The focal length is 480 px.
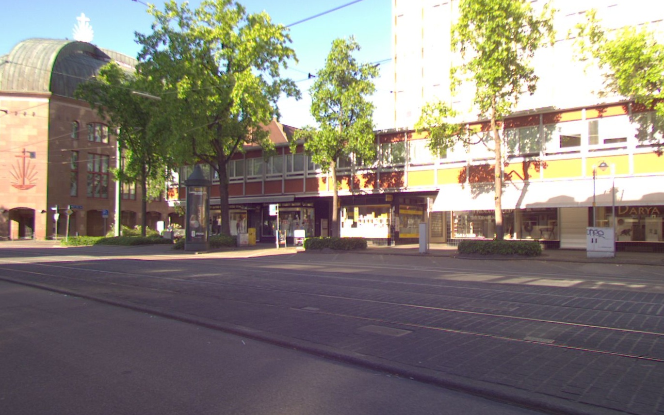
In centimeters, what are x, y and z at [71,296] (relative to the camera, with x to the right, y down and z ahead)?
(-521, 175, 1003)

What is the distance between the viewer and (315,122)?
105 feet

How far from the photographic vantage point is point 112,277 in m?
13.4

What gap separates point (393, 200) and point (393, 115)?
39.4 metres

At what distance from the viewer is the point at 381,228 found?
35921mm

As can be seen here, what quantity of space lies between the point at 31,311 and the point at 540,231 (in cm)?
2781

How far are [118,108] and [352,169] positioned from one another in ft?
69.7

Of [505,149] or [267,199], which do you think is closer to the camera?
[505,149]

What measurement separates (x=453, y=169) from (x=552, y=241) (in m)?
7.29

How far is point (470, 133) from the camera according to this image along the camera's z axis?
25.3 meters

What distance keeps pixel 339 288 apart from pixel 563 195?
1942 cm

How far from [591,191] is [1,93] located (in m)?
60.5

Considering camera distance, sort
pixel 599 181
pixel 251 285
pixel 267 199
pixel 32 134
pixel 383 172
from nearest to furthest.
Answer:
1. pixel 251 285
2. pixel 599 181
3. pixel 383 172
4. pixel 267 199
5. pixel 32 134

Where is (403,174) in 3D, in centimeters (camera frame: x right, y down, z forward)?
(491, -213, 3265)

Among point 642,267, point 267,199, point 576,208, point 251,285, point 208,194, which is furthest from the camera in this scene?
point 267,199

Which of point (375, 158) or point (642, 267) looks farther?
point (375, 158)

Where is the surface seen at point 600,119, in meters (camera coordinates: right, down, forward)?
(14.38, -4.59, 25.12)

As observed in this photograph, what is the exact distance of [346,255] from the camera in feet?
87.6

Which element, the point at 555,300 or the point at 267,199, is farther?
the point at 267,199

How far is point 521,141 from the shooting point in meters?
27.9

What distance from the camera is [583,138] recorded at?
30.8 m

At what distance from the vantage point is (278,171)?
3995cm

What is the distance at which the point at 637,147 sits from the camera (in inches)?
945
